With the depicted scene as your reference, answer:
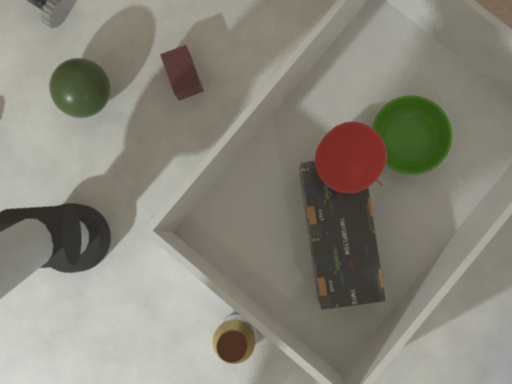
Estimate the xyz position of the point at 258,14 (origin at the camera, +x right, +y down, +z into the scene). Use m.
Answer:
(0.002, -0.210, 0.759)

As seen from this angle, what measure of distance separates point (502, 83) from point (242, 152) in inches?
11.89

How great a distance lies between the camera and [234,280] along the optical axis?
0.73 metres

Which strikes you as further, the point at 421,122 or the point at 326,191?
the point at 421,122

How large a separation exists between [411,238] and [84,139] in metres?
0.40

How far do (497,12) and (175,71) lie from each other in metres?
0.95

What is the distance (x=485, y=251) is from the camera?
28.70 inches

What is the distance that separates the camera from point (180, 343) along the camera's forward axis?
0.73 m

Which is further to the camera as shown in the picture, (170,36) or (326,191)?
(170,36)

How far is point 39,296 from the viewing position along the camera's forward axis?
0.74 metres

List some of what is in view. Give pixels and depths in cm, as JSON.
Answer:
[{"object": "bottle", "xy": [234, 339], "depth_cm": 63.1}, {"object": "box", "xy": [341, 243], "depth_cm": 67.2}]

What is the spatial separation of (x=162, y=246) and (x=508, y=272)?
1.280 feet

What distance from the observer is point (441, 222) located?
0.73 metres

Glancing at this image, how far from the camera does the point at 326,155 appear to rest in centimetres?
61.9

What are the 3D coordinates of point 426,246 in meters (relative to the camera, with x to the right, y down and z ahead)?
(0.192, 0.061, 0.729)

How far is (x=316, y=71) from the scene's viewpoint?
749mm

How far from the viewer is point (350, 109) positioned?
744 mm
